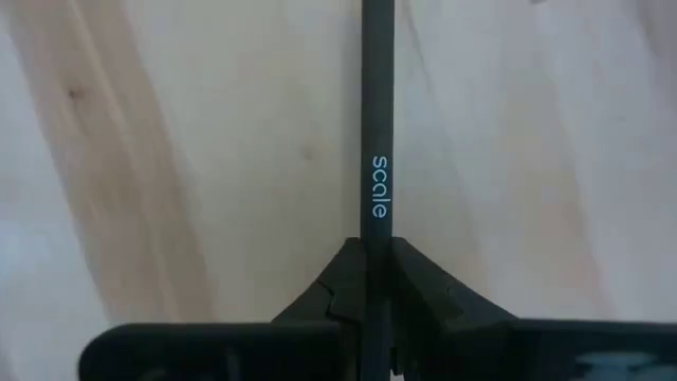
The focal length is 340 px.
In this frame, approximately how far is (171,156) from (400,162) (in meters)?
0.08

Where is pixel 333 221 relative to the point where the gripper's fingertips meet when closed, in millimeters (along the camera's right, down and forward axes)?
(-12, -8, 14)

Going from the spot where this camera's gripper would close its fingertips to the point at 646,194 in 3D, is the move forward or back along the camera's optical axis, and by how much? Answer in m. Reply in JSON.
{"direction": "forward", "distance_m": 0.018}

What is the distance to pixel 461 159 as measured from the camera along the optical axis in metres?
0.12

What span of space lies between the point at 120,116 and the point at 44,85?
0.090 feet

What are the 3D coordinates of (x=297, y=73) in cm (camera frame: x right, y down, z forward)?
(-1.5, -4.2, 12.1)

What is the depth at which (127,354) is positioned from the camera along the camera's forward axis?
0.04 metres

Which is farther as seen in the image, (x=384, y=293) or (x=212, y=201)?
(x=212, y=201)

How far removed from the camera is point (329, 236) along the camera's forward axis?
12.3 centimetres

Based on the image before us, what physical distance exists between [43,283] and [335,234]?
0.10 meters

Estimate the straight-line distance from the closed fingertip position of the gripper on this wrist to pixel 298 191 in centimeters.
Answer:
3.4

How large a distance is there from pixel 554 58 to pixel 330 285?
0.12 metres

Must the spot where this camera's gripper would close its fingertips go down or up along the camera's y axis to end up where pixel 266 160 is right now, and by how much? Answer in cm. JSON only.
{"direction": "up", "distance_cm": 3.0}

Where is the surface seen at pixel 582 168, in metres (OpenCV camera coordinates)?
(0.090, -0.009, 0.126)

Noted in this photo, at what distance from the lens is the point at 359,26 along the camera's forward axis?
0.396 feet

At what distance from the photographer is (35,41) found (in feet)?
0.38

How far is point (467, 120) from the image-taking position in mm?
124

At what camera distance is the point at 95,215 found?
4.69 inches

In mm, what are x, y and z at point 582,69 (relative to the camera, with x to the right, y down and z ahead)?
(89, -45, 125)

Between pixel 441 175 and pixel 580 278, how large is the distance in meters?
0.07

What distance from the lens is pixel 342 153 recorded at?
0.12 metres

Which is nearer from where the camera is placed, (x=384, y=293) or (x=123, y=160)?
(x=384, y=293)

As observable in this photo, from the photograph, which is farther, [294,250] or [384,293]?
[294,250]

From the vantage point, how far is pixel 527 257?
0.414 feet
